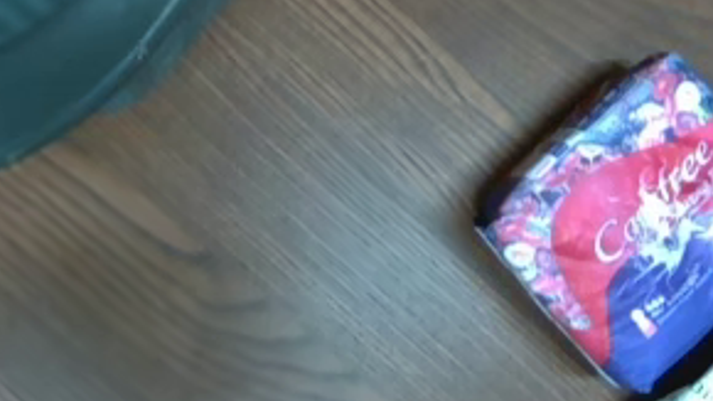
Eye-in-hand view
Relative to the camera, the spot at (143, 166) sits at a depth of 40.6 cm.
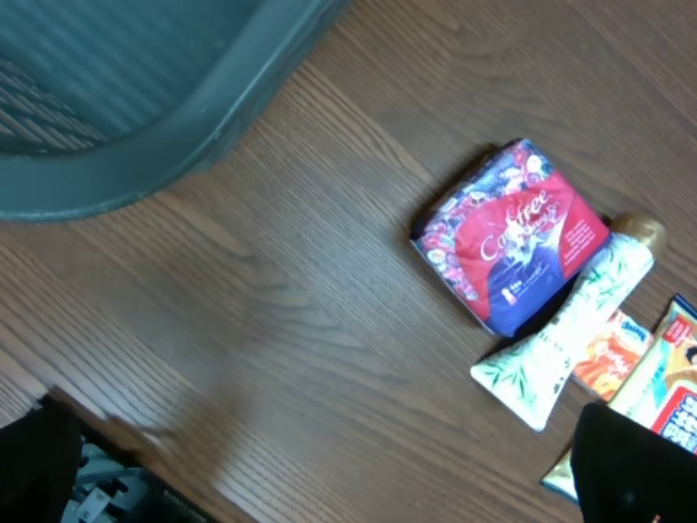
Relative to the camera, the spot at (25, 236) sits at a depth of 37.5 cm.
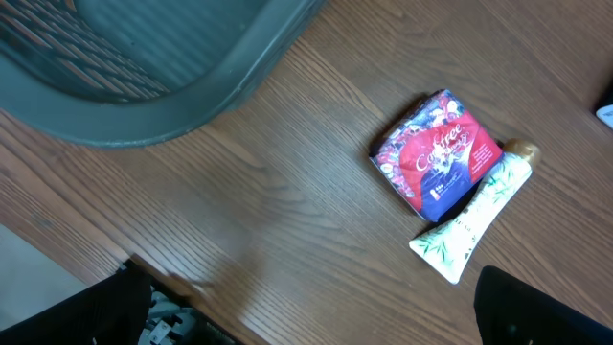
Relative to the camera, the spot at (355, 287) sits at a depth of 43.5 cm.
